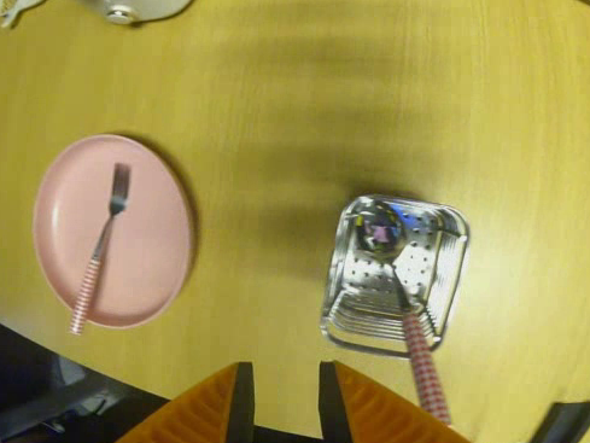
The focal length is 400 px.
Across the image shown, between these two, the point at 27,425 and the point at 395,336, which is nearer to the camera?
the point at 395,336

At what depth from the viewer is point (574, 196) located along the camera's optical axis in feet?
0.871

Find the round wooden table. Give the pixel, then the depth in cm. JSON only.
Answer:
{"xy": [567, 164], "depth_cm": 26.6}

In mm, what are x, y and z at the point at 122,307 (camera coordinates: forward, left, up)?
(365, 174, -100)

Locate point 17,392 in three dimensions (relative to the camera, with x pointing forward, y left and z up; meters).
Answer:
(1.136, 1.093, -0.787)

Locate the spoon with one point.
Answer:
(404, 297)

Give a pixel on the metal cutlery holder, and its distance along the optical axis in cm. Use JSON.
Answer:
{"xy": [454, 234], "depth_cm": 28.5}

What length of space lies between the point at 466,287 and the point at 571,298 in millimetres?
99

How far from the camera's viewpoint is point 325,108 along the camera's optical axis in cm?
32.1

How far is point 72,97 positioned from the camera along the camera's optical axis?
399 millimetres

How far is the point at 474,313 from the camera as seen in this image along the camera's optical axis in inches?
11.38

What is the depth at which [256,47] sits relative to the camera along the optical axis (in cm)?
33.9

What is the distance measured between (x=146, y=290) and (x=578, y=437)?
1.503 ft

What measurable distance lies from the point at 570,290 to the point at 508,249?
2.89 inches

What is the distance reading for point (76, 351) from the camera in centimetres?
39.9

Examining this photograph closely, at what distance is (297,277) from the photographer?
330 millimetres

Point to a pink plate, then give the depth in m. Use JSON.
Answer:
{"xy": [151, 243], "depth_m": 0.362}

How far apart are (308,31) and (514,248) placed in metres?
0.280

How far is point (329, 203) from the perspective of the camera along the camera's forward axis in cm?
32.2

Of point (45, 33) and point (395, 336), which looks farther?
point (45, 33)

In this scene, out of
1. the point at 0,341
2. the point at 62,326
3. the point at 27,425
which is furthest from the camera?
the point at 0,341
